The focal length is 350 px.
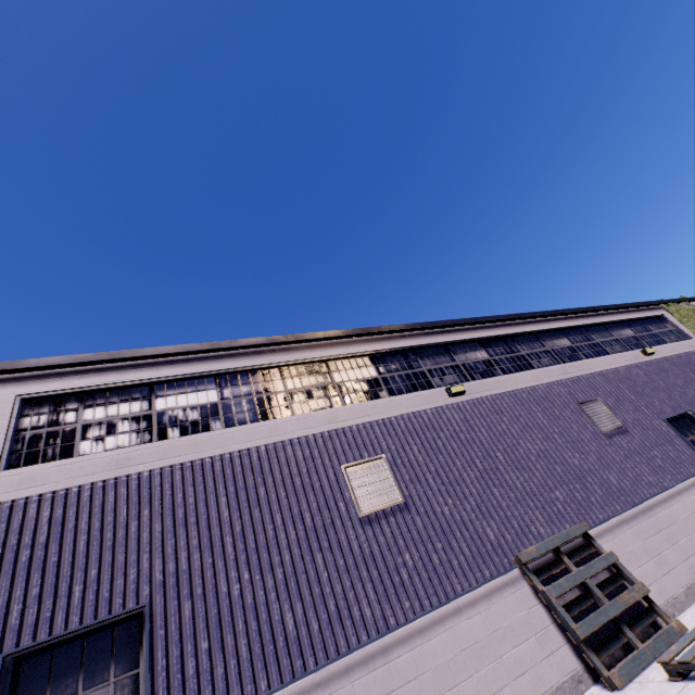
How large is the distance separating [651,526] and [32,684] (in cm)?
1119

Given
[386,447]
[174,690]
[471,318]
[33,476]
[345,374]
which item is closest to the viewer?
[174,690]

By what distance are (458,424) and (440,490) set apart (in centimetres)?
184

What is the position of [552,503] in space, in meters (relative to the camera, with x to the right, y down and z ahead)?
(4.44, 3.38, 7.53)

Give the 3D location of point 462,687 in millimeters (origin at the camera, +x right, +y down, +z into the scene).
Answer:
(1675, 4979, 5082)

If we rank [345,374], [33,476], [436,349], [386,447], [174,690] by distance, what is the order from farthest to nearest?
[436,349], [345,374], [386,447], [33,476], [174,690]

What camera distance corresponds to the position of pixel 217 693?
175 inches

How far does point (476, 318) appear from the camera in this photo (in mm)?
11289

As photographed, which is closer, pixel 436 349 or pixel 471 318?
pixel 436 349

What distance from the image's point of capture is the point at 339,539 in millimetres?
6027

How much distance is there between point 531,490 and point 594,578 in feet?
5.75

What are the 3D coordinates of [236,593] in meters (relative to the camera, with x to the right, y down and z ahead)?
(-1.66, 3.67, 5.18)

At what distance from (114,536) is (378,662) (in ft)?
14.3

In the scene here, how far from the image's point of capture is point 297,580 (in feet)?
18.0

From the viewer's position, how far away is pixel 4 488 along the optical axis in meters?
5.36

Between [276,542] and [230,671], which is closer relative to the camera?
[230,671]

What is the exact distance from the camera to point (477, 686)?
513 centimetres

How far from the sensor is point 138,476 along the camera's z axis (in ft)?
19.4

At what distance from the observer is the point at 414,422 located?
8.08 metres

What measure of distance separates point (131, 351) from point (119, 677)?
532 centimetres

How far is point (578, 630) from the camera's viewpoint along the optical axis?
18.0ft

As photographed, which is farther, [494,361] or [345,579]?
[494,361]

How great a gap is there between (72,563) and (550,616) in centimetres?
768
